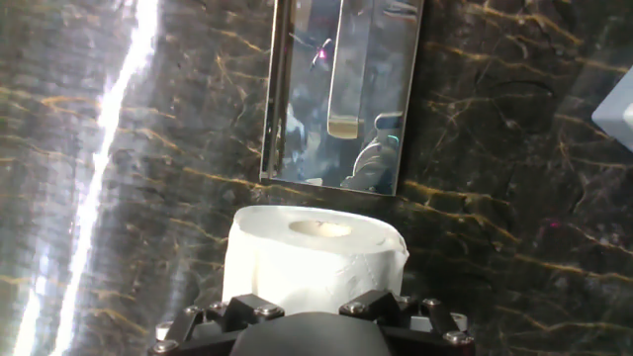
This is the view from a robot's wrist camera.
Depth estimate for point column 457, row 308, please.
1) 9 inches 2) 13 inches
2

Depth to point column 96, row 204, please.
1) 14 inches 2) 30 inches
1

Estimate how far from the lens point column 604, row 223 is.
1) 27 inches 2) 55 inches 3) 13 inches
3

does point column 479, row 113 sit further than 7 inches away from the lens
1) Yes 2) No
1

